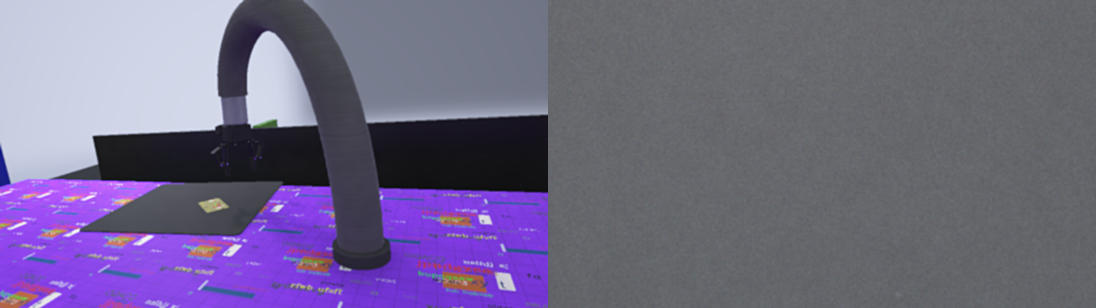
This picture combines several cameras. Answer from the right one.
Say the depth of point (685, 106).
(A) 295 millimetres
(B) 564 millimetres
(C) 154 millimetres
(C)
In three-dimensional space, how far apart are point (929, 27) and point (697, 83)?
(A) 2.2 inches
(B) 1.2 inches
(A)
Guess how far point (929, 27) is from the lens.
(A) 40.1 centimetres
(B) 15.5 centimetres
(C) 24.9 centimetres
(B)
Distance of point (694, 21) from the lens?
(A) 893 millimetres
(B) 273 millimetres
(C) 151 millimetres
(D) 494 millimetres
(C)
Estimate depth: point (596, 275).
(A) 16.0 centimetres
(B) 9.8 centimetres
(A)
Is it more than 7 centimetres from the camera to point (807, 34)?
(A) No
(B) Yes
(B)
